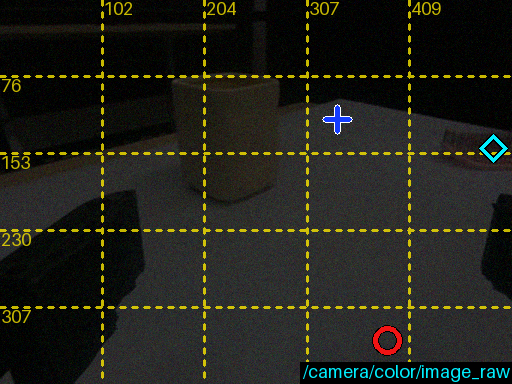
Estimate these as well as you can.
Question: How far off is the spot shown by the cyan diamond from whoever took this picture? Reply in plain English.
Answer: In camera coordinates, the spot shown by the cyan diamond has a depth of 16.9 inches.

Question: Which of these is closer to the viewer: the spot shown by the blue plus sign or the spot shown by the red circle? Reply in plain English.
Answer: From the camera's viewpoint, the closer of the spot shown by the blue plus sign and the spot shown by the red circle is the spot shown by the red circle.

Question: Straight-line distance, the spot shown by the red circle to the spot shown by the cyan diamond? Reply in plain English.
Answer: The actual distance between the spot shown by the red circle and the spot shown by the cyan diamond is close to 14.1 inches.

